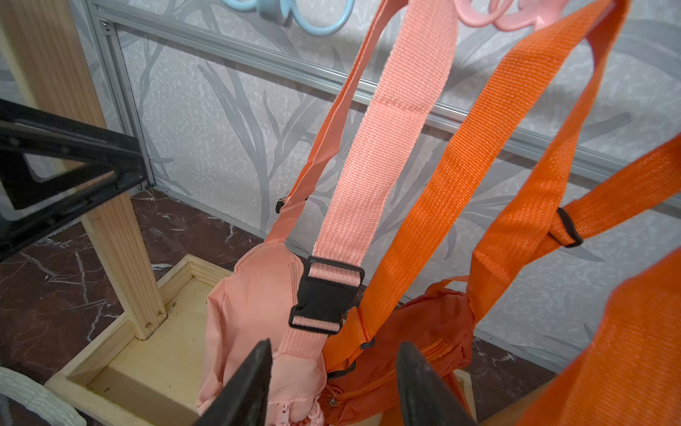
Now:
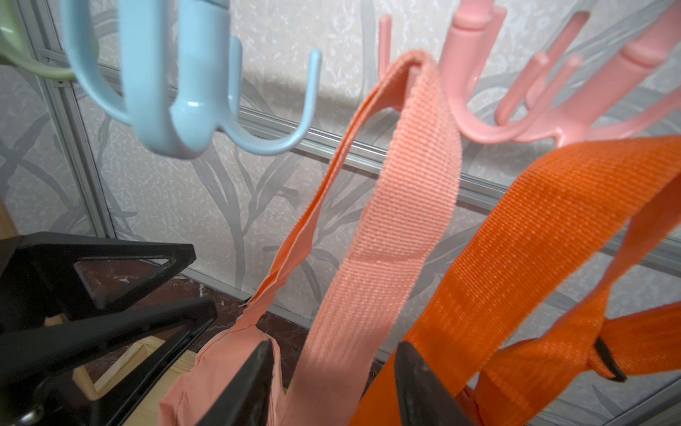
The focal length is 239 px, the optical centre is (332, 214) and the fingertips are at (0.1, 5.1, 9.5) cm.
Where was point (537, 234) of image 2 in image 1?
[510, 94]
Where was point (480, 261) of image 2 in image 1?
[470, 131]
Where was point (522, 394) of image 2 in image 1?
[502, 267]
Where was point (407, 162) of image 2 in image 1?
[416, 22]
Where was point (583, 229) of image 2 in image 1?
[538, 78]
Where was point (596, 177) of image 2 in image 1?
[550, 38]
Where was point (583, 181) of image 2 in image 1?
[542, 44]
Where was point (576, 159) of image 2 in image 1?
[542, 32]
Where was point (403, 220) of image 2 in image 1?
[412, 72]
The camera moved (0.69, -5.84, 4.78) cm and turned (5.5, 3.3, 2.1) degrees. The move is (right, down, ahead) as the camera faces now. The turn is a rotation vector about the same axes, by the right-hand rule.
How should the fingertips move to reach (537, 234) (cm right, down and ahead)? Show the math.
In image 1: (510, 94)
Lens distortion: small, but non-square pixels can throw off triangulation
Estimated depth ~ 9.3 cm
Right of the camera = (x - centre x) * depth / focal length = (537 - 332) * 9.3 / 239 = 8.0 cm
Down from the camera = (y - centre y) * depth / focal length = (234 - 214) * 9.3 / 239 = 0.8 cm
From the fingertips = (right, down, depth) - fingertips = (8.0, 0.8, 9.3) - (0.1, 5.1, 9.5) = (7.9, -4.3, -0.2) cm
If I closed now, would that point be between the fingertips? no
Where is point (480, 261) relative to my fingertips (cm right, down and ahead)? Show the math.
In image 1: (470, 131)
Lens distortion: small, but non-square pixels can throw off triangulation
Estimated depth ~ 11.4 cm
Right of the camera ~ 7.0 cm
Down from the camera ~ 2.1 cm
From the fingertips = (right, down, depth) - fingertips = (7.0, 2.1, 11.4) - (0.1, 5.1, 9.5) = (6.9, -3.0, 1.9) cm
If I closed now, would that point be between the fingertips? no
